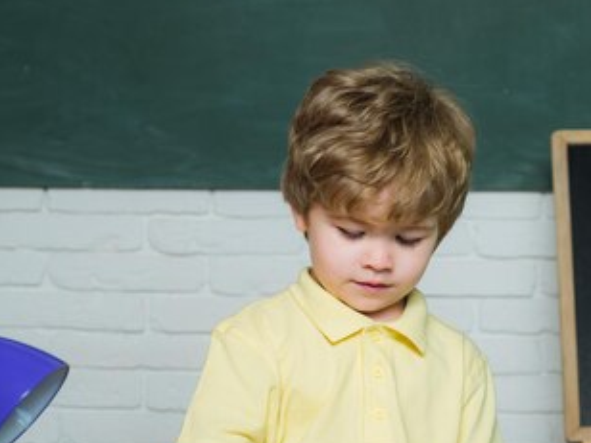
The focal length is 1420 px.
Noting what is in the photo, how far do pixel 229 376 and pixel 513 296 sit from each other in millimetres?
1150

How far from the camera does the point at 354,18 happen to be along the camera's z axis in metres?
2.71

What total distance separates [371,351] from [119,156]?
3.74ft

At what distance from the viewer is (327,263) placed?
1663mm

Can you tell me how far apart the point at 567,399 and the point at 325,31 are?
84cm

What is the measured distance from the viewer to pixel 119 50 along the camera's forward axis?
273 cm

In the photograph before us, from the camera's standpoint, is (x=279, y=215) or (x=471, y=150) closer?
(x=471, y=150)

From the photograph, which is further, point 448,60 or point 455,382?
point 448,60

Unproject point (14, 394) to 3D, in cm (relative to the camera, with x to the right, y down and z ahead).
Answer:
(-23, 14, 117)

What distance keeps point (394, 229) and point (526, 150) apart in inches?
43.6

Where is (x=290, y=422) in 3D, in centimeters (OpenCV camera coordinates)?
(-1, 24, 168)

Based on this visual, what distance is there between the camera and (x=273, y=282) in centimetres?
271

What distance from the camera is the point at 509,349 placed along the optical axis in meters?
2.69

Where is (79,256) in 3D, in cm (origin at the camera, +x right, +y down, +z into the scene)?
(-41, 7, 274)

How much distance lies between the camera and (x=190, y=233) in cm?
272

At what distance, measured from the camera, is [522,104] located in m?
2.68

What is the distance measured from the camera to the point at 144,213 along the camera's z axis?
2.73 meters

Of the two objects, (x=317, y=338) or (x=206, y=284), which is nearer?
(x=317, y=338)

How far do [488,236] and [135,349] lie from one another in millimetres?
706

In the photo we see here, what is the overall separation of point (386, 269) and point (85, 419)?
1254 mm

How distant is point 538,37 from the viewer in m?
2.69
